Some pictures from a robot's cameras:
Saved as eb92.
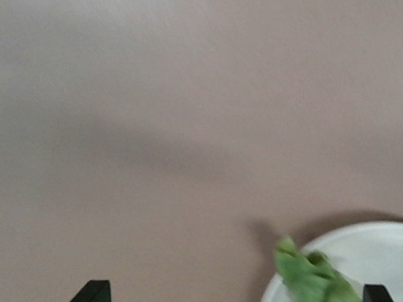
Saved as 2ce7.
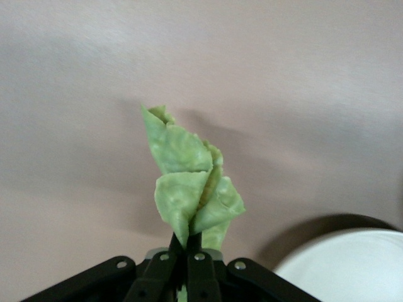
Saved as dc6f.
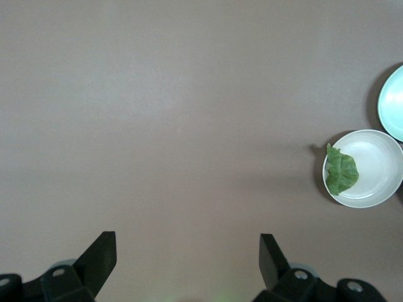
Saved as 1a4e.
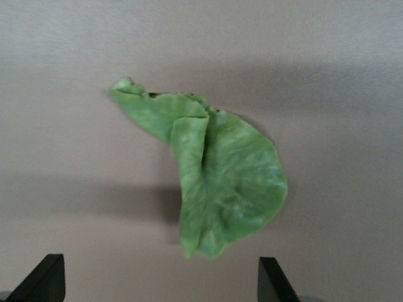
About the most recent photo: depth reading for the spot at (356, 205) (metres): 0.255
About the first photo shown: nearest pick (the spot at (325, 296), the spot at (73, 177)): spot at (325, 296)
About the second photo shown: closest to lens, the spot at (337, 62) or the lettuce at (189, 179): lettuce at (189, 179)
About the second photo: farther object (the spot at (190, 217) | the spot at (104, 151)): spot at (104, 151)
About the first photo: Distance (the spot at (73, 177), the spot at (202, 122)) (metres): 0.123
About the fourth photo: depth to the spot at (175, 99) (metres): 0.219
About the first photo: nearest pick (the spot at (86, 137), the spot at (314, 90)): spot at (314, 90)
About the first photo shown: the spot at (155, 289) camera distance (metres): 0.386
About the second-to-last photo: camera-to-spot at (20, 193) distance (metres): 0.676
